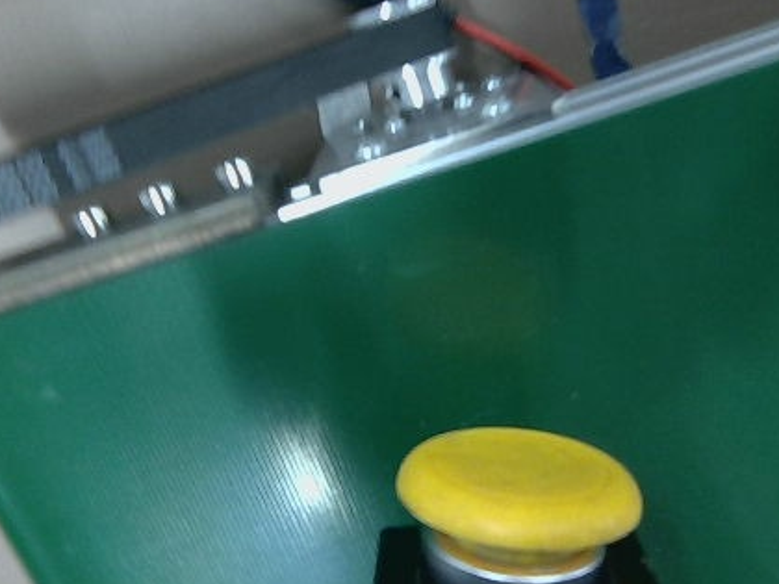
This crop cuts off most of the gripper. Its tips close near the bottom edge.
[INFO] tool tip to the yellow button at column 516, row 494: 3.2 cm.
